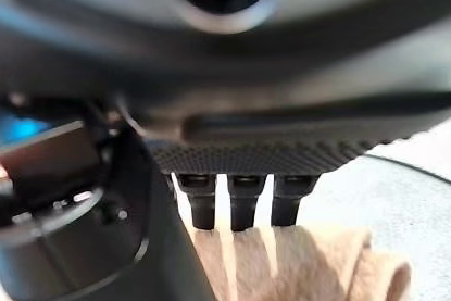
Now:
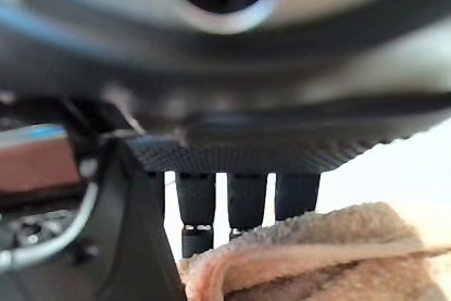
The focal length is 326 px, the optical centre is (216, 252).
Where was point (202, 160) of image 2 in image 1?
on the gripper
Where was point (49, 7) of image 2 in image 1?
on the gripper
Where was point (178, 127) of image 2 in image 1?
on the gripper
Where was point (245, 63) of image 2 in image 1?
on the gripper
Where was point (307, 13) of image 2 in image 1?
on the gripper
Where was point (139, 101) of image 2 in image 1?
on the gripper
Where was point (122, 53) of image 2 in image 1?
on the gripper
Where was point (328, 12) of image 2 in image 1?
on the gripper
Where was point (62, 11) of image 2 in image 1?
on the gripper
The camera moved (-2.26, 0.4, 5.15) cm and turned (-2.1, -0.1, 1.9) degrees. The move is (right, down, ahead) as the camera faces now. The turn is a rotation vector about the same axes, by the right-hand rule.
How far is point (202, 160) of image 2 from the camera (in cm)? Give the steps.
Match in image 1: it moves with the camera, so can't triangulate
Estimated depth ≈ 8.2 cm
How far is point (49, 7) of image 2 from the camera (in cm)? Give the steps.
Match in image 1: it moves with the camera, so can't triangulate
Estimated depth ≈ 4.2 cm
